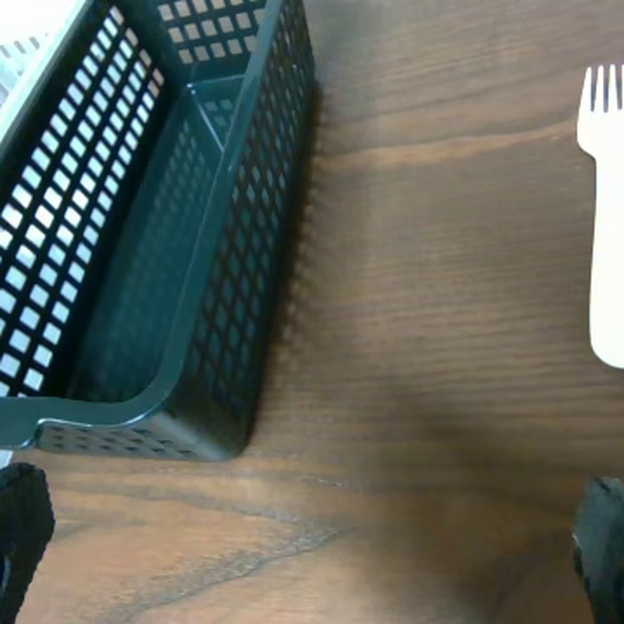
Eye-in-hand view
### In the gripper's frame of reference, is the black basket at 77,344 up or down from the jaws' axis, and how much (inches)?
Move the gripper 2.5 in down.

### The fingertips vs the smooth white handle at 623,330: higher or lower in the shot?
In the shot, the fingertips appear lower than the smooth white handle at 623,330.

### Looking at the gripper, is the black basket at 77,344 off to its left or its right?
For the black basket at 77,344, it's left.

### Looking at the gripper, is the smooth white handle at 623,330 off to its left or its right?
For the smooth white handle at 623,330, it's right.

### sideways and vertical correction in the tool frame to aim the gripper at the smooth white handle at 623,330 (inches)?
Shift 4.8 in right and 1.0 in down.

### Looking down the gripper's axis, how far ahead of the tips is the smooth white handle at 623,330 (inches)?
Looks like 4.9 in.

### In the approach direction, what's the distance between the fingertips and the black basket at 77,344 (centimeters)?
Around 18.2 cm forward.

